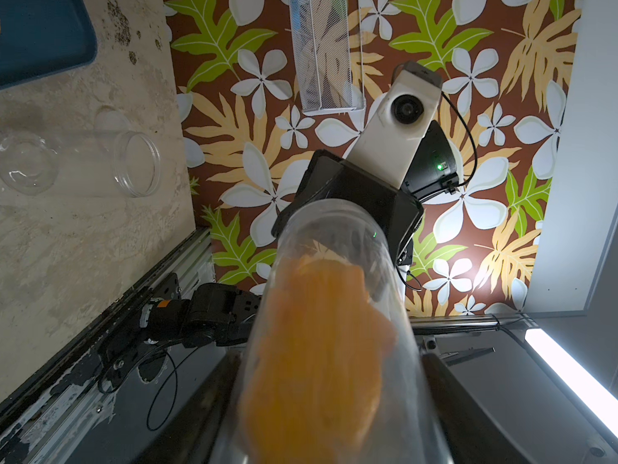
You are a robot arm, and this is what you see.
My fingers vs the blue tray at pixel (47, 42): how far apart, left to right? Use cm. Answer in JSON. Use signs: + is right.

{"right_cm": -31.2}

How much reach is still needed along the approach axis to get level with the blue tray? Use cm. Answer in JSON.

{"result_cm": 28.9}

